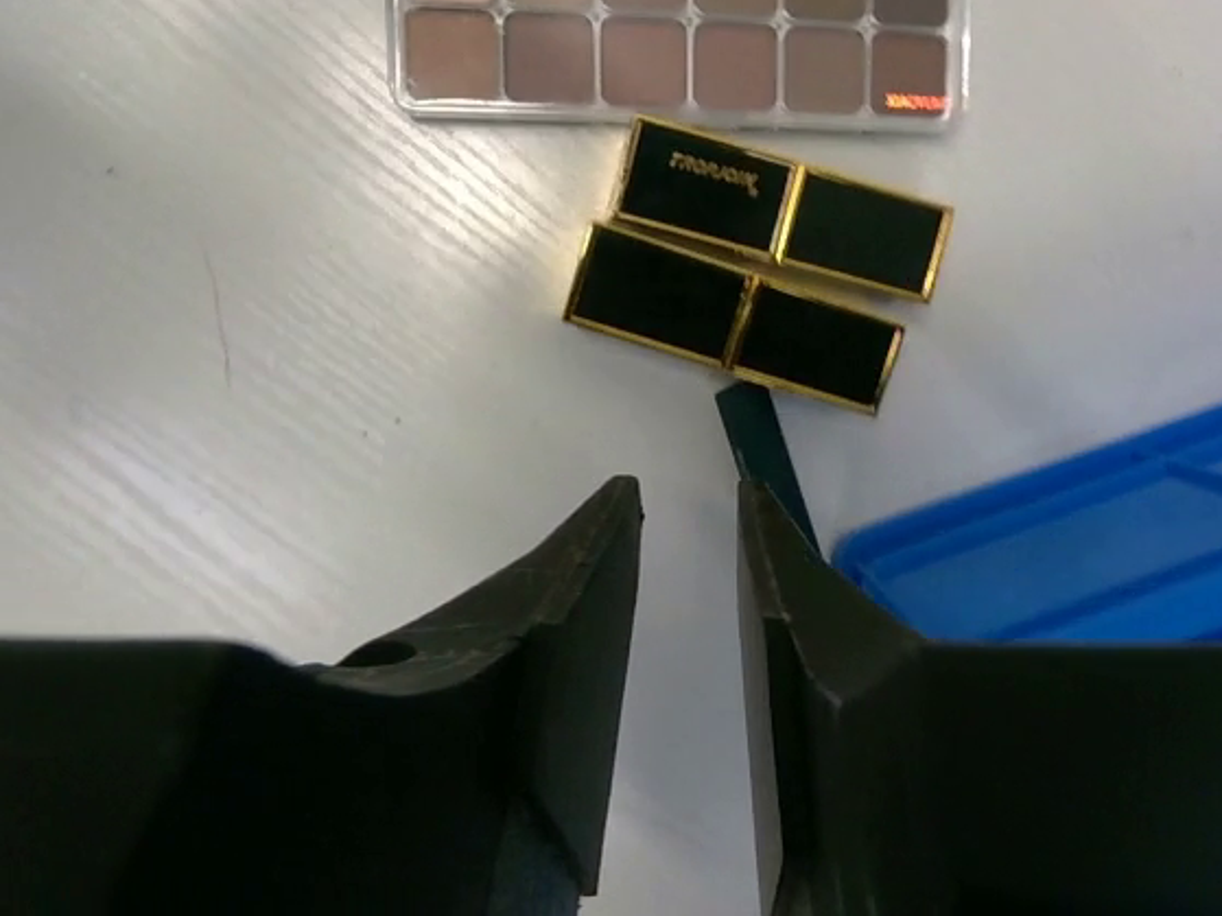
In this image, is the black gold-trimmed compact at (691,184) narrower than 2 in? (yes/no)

yes

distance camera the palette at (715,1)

19.5 cm

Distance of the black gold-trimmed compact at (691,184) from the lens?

18.1 cm

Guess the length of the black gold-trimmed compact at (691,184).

7.3 cm

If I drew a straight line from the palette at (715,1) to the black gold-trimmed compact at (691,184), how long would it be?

4.8 cm

